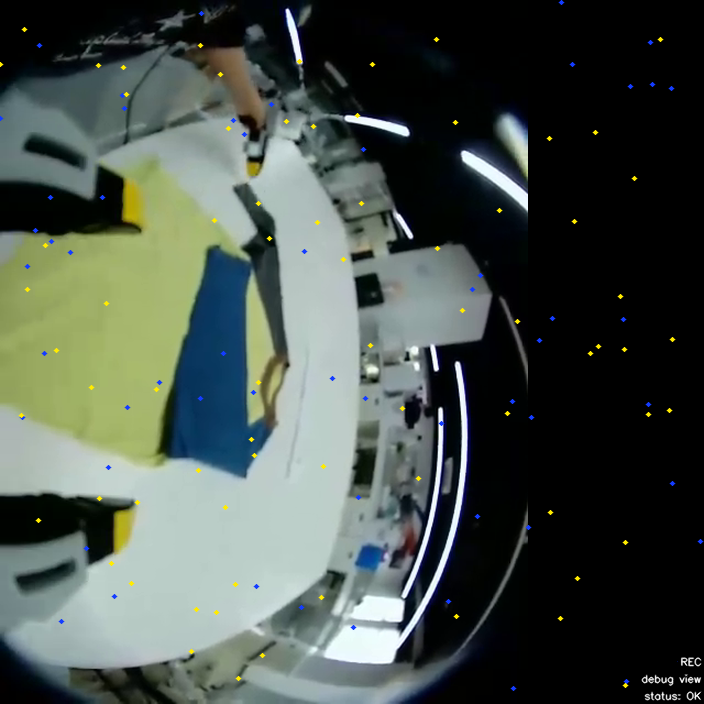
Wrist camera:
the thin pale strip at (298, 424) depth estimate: 47.4 cm.
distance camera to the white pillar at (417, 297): 214.4 cm.
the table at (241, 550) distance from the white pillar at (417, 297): 302.5 cm.
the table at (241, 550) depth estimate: 29.1 cm.
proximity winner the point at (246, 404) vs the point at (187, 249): The point at (187, 249).
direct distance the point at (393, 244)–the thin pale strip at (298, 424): 344.9 cm.
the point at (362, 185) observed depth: 389.9 cm.
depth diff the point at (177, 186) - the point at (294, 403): -19.7 cm.
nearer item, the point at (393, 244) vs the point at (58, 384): The point at (58, 384).
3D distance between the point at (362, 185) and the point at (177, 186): 625.5 cm.
